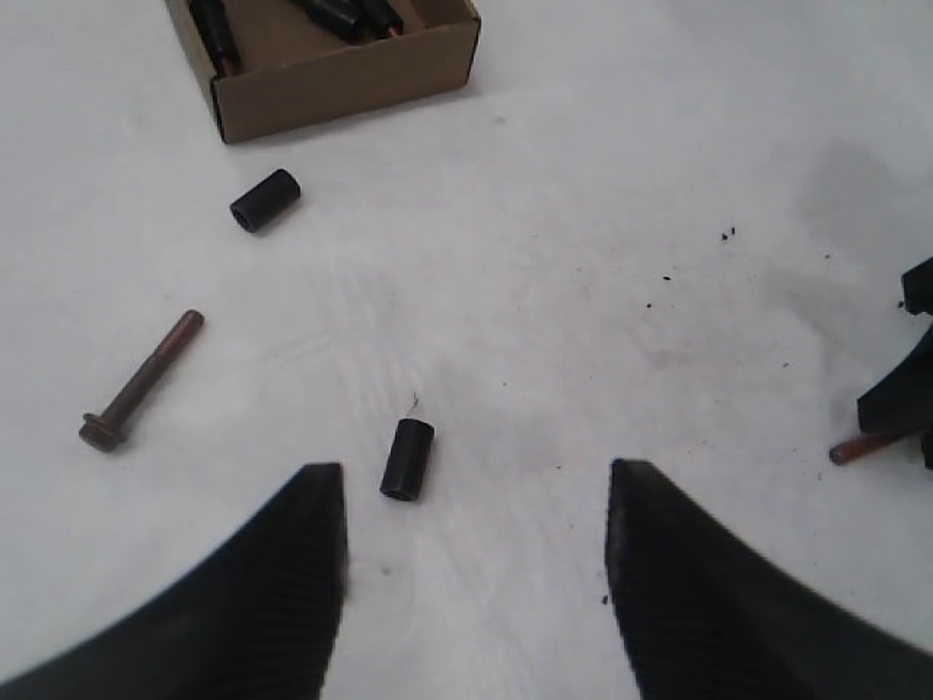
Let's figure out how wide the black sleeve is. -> Approximately 0.7 inches.
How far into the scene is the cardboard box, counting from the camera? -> Approximately 15.0 inches.
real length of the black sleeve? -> Approximately 1.4 inches.
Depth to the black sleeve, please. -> Approximately 12.5 inches.
